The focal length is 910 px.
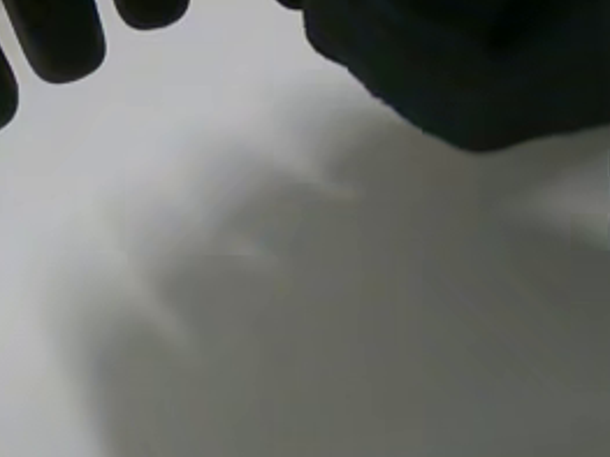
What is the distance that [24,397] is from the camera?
7.90 inches

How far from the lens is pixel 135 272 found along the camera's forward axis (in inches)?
8.55

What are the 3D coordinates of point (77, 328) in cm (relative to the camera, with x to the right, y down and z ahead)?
(-5.3, 2.3, 21.2)

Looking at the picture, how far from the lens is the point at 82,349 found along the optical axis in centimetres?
20.4

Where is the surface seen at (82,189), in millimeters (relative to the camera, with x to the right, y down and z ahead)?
(-67, -12, 271)

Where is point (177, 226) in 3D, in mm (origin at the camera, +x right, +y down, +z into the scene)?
(-31, -1, 224)

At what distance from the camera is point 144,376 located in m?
0.183

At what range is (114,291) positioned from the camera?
0.216 metres

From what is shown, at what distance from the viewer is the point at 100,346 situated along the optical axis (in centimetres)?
20.1

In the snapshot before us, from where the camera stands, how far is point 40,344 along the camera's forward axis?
21.4 centimetres

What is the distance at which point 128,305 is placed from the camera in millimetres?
207

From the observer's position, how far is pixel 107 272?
22.4 cm

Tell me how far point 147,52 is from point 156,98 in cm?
4.8
